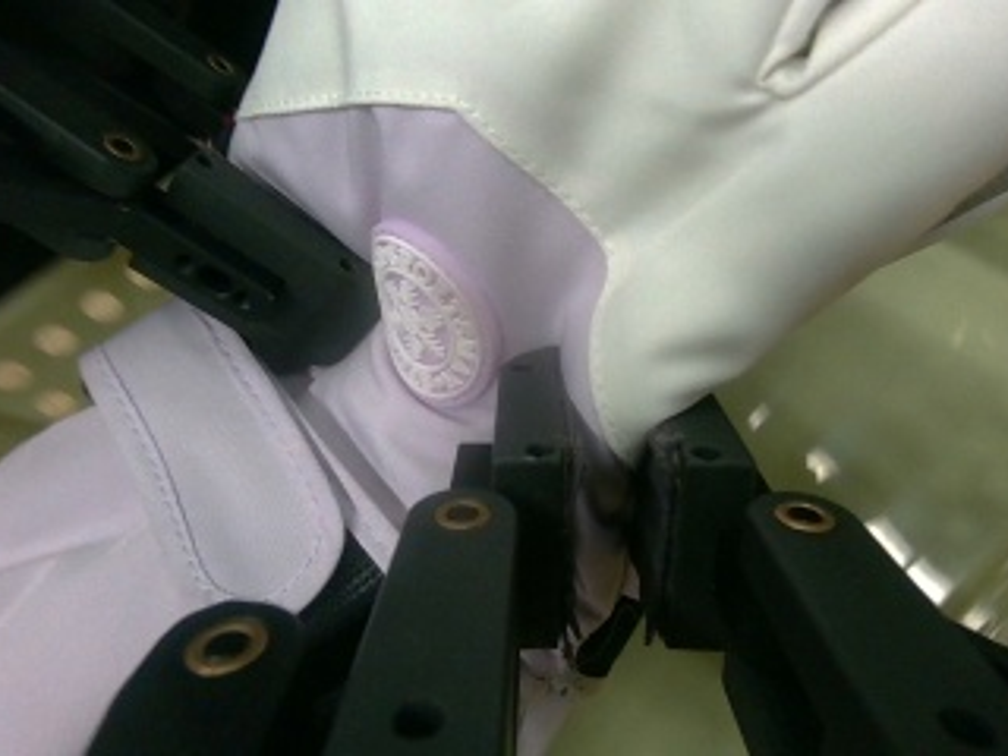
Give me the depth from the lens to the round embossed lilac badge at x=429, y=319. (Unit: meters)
0.092 m
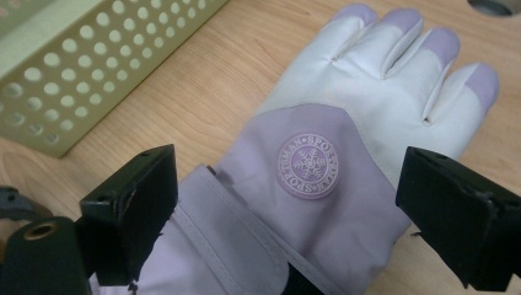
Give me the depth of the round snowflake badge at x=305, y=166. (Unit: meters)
0.119 m
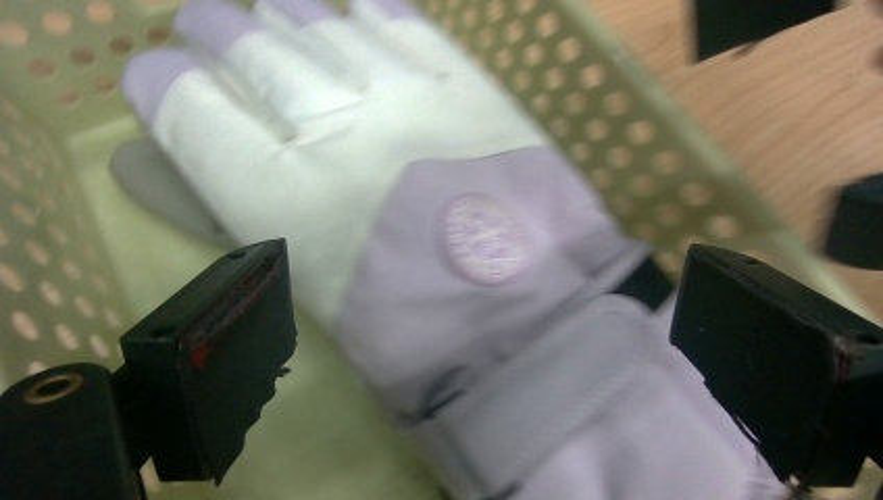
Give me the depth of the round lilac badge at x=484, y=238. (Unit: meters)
0.128 m
